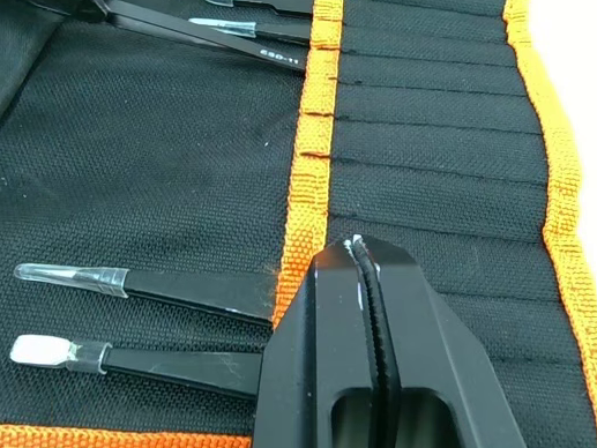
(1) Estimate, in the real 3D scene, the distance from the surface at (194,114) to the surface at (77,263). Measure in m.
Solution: ~0.051 m.
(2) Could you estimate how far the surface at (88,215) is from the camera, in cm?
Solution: ~11.1 cm.
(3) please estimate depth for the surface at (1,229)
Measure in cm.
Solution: ~11.0 cm.
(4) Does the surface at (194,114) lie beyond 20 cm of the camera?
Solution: No.
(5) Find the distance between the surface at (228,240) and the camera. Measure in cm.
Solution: ~10.8 cm.
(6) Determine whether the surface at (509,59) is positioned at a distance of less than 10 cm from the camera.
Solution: No.
